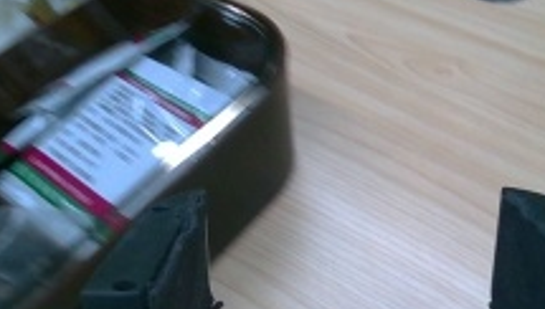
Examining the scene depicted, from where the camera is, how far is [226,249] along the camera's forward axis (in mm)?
239

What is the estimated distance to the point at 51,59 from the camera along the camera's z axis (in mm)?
280

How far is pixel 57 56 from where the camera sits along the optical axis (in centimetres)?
28.1

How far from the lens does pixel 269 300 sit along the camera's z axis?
0.727ft

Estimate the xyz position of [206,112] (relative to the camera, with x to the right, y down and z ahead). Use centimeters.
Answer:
(-2.5, -1.6, 22.0)

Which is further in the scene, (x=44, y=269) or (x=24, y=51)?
(x=24, y=51)

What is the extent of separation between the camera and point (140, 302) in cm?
6.8

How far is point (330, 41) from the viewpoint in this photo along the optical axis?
12.98 inches

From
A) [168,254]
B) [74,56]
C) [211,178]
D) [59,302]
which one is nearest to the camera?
[168,254]

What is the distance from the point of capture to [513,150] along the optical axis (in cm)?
26.4

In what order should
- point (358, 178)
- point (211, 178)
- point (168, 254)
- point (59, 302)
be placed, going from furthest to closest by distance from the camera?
point (358, 178) > point (211, 178) > point (59, 302) > point (168, 254)

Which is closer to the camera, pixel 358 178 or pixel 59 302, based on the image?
pixel 59 302

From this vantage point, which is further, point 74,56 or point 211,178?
point 74,56

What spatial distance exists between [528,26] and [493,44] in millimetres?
29

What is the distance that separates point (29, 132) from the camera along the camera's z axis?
22.6 centimetres

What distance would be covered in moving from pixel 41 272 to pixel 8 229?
0.018m

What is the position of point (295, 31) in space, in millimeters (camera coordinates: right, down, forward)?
(15, -74, 338)

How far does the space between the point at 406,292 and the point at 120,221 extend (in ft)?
0.380

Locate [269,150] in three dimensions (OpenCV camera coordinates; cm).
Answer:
(-0.1, -0.1, 23.2)

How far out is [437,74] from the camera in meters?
0.304

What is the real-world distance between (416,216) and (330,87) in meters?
0.094

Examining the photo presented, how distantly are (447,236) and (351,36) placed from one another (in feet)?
0.481

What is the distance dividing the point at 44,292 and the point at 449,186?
0.176 meters
